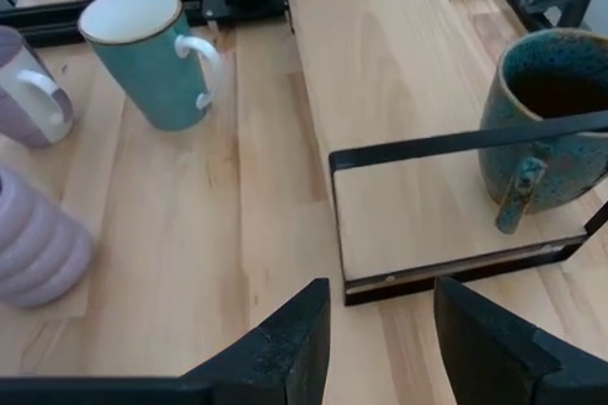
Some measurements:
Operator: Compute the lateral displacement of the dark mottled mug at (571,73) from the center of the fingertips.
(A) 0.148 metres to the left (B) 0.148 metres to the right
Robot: (B) 0.148 metres to the right
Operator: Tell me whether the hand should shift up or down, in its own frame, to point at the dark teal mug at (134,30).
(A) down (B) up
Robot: (B) up
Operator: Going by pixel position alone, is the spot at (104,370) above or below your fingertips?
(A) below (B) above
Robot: (A) below
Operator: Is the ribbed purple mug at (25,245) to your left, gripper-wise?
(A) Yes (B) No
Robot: (A) Yes
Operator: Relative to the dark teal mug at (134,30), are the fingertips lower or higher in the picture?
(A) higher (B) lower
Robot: (B) lower
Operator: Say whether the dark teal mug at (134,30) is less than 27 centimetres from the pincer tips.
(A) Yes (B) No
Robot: (B) No
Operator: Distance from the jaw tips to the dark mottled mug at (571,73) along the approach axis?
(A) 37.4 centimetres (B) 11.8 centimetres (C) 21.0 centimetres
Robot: (C) 21.0 centimetres
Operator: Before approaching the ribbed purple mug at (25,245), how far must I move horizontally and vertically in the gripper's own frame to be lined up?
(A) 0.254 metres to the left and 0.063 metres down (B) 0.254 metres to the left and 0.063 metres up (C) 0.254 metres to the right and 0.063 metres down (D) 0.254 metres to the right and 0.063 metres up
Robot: (A) 0.254 metres to the left and 0.063 metres down
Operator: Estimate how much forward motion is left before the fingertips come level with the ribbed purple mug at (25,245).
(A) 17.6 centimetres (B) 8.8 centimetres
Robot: (A) 17.6 centimetres
